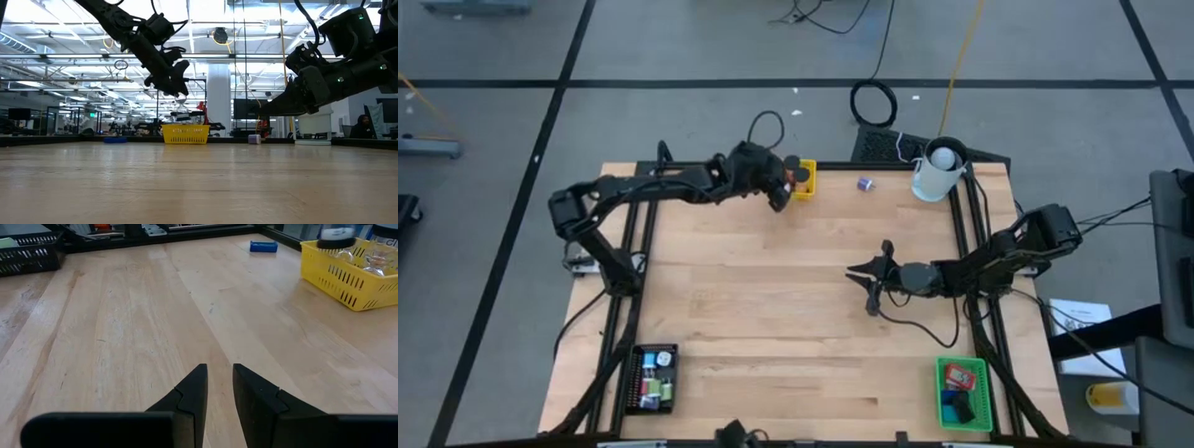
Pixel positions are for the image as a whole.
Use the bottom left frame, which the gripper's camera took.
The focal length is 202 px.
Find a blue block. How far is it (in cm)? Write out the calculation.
Position in the image: (264, 246)
Endpoints: (250, 246), (277, 246)
Size in the image = 277 − 250 = 27 px
True size ≈ 6.2 cm
Depth = focal length × true size ÷ size in the image = 202 × 6.2 ÷ 27 = 46.4 cm
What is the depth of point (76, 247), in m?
0.50
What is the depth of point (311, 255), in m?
0.32
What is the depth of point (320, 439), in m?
0.04
